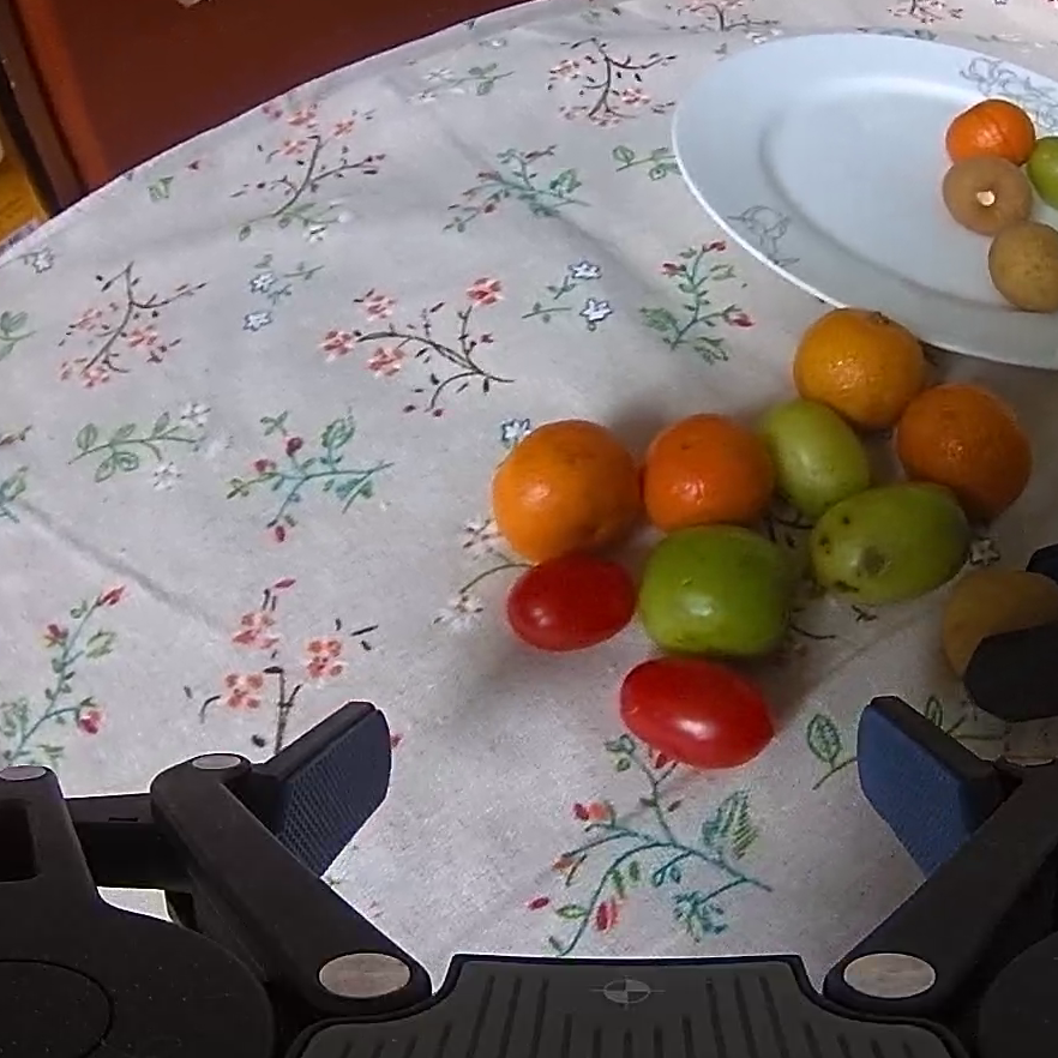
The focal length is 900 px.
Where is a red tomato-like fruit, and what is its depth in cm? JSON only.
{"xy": [697, 711], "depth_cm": 16.8}
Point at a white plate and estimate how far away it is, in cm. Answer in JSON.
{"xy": [810, 149], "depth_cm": 30.2}
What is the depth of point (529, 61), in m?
0.33
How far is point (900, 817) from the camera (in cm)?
12.3
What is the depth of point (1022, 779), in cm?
9.7
